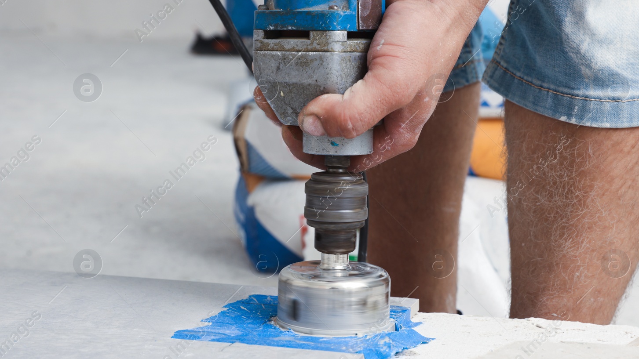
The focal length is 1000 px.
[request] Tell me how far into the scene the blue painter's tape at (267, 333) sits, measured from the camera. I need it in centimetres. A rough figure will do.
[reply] 62 cm.
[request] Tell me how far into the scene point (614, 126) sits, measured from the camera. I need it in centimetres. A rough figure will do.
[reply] 71 cm.
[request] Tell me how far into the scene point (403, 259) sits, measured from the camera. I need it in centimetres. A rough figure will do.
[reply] 93 cm.
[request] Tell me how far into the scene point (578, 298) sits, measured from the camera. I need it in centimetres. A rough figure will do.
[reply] 74 cm.
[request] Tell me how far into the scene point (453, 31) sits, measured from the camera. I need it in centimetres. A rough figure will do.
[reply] 64 cm.
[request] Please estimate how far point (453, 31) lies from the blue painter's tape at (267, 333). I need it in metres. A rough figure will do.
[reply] ~0.23 m
